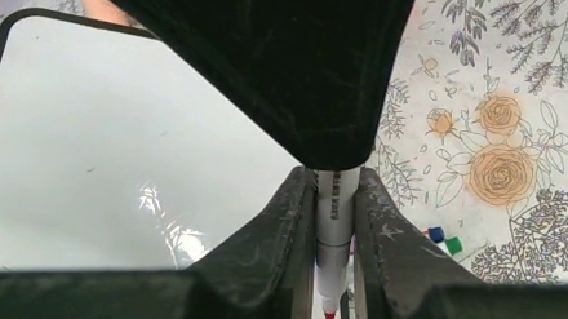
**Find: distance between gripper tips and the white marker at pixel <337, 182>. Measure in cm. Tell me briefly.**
I'd put it at 3.4 centimeters.

